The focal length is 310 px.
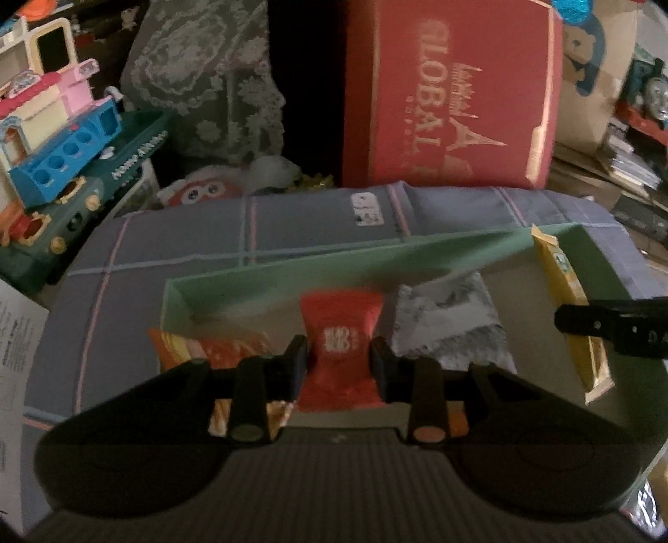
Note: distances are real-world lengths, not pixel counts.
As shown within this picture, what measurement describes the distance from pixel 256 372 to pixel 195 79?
75.6cm

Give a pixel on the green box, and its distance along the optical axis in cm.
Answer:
(292,267), 20.5 cm

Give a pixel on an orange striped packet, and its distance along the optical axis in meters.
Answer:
(226, 347), 0.157 meters

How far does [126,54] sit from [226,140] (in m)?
0.486

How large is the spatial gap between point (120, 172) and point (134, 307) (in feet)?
1.397

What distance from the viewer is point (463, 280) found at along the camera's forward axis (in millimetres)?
230

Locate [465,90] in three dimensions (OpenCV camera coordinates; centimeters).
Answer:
(17.6, -24.4, 34.9)

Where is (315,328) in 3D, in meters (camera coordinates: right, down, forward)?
(-0.011, 0.031, 0.154)

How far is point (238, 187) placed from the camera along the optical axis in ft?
1.963

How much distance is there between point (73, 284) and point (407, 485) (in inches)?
14.20

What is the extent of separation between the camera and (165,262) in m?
0.268

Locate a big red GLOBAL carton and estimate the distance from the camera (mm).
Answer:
(451, 96), 356 mm

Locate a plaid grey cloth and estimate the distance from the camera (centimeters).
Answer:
(167, 259), 27.0 centimeters

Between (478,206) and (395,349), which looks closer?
(395,349)

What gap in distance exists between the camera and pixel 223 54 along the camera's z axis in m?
0.549

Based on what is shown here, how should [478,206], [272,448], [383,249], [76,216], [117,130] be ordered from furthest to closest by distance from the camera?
1. [117,130]
2. [76,216]
3. [478,206]
4. [383,249]
5. [272,448]

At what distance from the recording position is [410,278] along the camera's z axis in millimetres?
241

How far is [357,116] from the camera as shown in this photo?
39.2 centimetres

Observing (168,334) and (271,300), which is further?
(271,300)

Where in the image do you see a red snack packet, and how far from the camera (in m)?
[340, 322], 0.155 m

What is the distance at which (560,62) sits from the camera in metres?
0.310

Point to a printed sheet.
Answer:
(17, 355)

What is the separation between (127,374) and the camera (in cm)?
19.6
